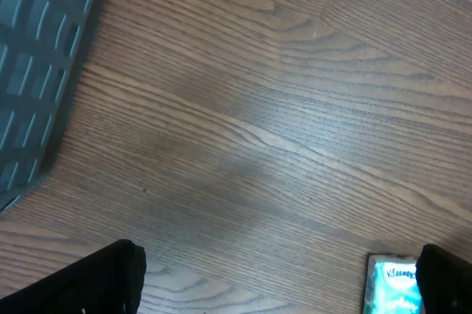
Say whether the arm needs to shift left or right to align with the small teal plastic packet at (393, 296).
right
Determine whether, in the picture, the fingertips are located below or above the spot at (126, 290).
above
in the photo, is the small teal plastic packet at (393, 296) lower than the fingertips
yes
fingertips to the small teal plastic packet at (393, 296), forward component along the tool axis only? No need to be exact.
127 mm
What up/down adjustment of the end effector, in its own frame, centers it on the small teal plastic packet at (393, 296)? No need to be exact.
184 mm down
